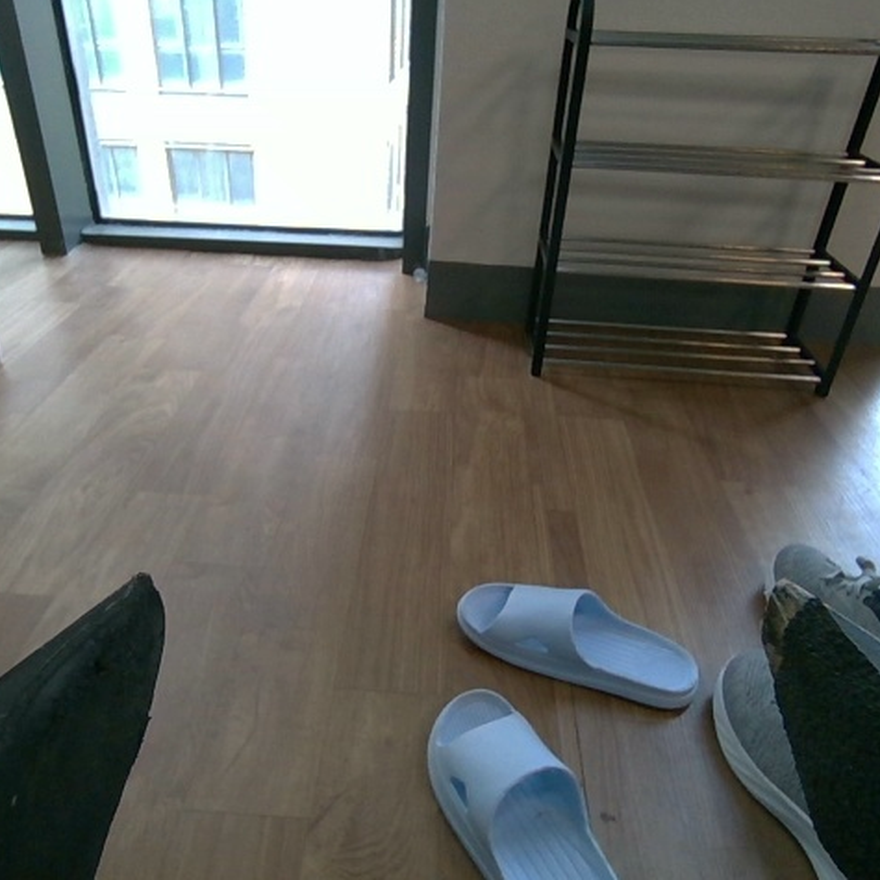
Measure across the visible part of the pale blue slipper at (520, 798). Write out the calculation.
True span ≈ 9.6 cm
Edge pixels: (459, 839), (566, 768)
Apparent span = √((566 − 459)² + (839 − 768)²) = 128 px
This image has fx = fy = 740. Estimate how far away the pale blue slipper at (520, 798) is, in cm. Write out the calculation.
Distance = focal length × true span ÷ apparent span = 740 × 9.6 ÷ 128 = 55.5 cm
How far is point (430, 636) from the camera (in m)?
0.74
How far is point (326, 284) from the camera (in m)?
1.60
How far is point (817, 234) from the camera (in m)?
1.27
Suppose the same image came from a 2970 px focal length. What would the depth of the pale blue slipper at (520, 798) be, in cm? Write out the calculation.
Distance = focal length × true span ÷ apparent span = 2970 × 9.6 ÷ 128 = 222.8 cm
